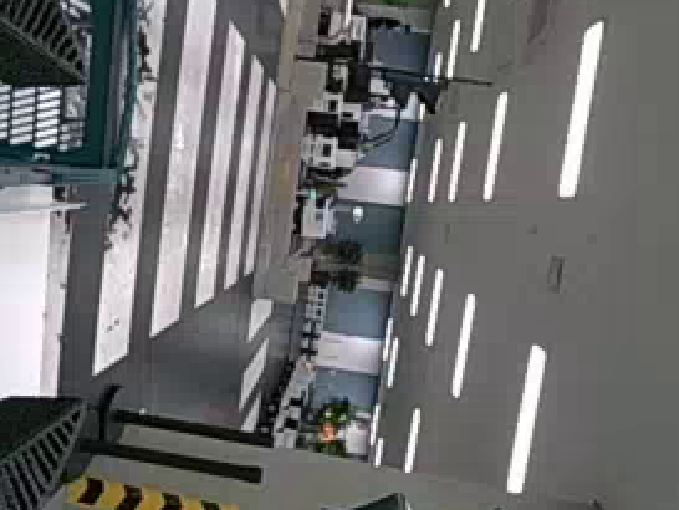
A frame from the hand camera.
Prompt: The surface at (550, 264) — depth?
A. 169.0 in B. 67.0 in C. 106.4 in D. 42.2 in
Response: A.

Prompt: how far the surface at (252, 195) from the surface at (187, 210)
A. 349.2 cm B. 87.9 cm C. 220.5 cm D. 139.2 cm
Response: C.

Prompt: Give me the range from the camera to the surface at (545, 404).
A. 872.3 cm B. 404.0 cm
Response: B.

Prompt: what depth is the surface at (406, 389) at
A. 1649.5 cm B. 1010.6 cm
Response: B.

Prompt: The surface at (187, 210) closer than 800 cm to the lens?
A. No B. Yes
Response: B.

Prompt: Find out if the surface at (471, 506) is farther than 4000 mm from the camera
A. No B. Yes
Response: A.

